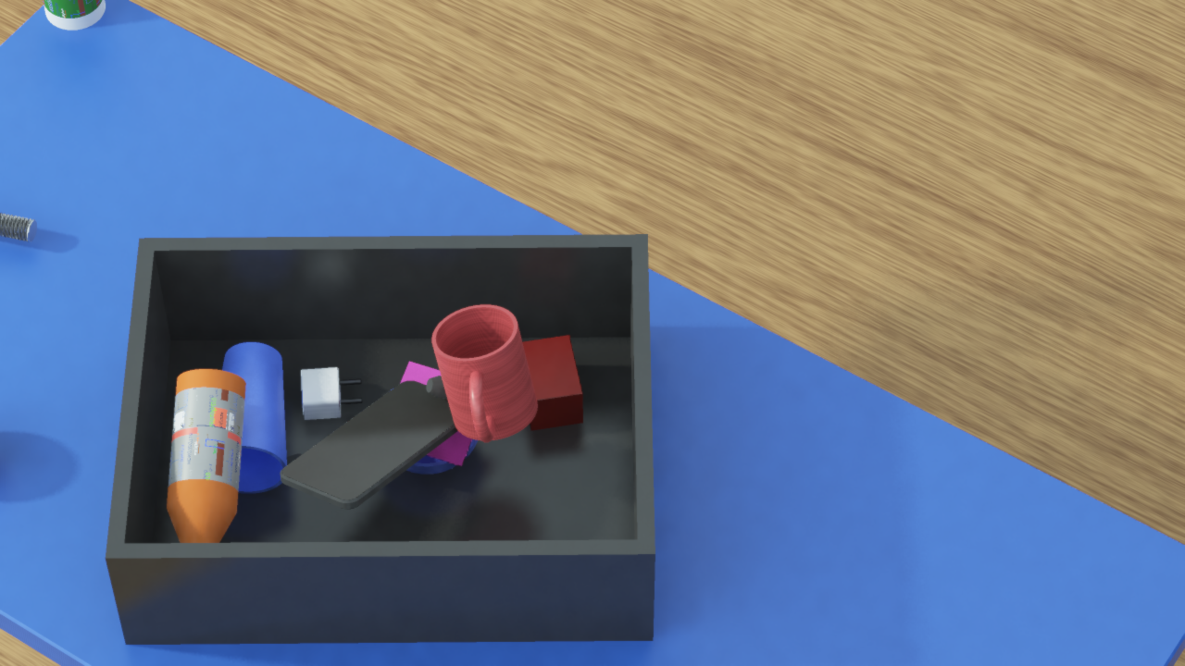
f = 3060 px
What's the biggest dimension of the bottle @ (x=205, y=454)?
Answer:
It's about 13 centimetres long.
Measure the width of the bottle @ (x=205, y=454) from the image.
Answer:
Probably around 5 centimetres.
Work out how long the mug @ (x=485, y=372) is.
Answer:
Around 10 centimetres long.
